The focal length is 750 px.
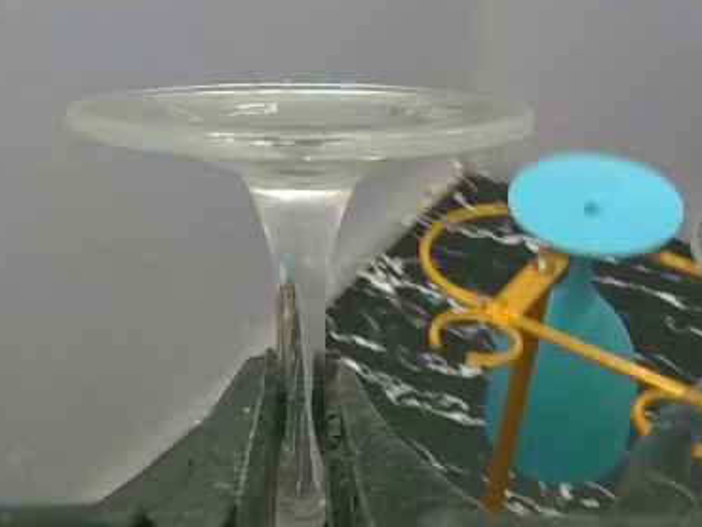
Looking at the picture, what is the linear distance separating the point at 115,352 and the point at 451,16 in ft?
1.806

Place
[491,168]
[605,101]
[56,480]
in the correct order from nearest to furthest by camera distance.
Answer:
[56,480] → [605,101] → [491,168]

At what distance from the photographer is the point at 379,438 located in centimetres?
10.2

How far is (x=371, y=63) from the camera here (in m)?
0.776

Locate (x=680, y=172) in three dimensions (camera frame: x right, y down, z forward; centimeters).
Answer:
(38.1, -10.6, 88.7)

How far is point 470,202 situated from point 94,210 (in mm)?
536

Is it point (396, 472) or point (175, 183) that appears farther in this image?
point (175, 183)

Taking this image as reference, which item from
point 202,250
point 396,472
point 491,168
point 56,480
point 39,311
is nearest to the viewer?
point 396,472

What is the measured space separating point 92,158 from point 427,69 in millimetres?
464

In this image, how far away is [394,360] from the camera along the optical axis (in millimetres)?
736

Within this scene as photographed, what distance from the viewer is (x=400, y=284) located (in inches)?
32.51

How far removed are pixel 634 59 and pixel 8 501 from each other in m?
0.773

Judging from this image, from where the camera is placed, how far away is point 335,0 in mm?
696

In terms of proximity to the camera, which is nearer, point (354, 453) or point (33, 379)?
point (354, 453)

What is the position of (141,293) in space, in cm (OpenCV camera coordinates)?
(-17.1, 2.5, 60.2)

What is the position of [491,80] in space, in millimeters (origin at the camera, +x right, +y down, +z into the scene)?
(181, -236, 985)

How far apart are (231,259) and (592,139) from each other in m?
0.501

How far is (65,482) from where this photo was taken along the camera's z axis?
590 millimetres

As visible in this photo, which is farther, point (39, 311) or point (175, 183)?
point (175, 183)

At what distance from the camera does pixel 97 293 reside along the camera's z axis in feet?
1.854

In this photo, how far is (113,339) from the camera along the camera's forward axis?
58.9 cm

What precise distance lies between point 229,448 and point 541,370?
31.0 centimetres

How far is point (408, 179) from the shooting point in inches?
36.41
